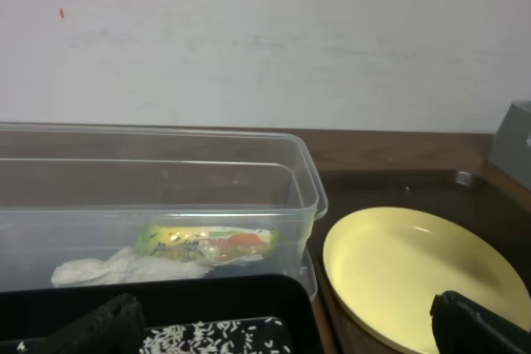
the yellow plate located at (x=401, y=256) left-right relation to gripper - right
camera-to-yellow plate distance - 35.0 centimeters
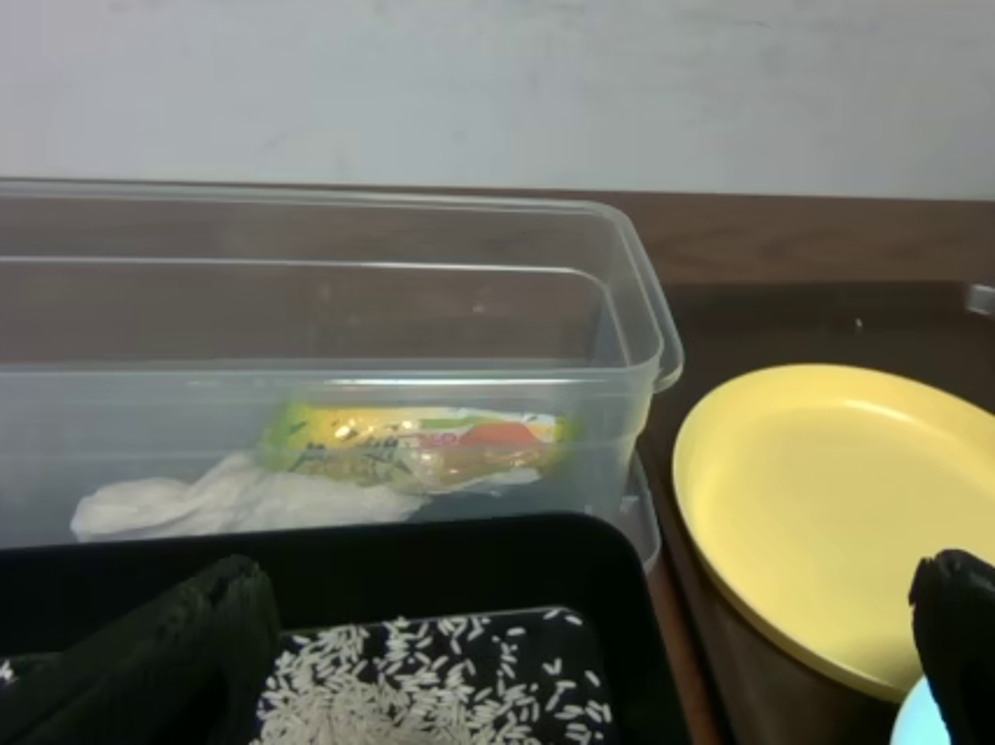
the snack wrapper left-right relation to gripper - left
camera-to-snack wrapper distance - 30.0 centimeters
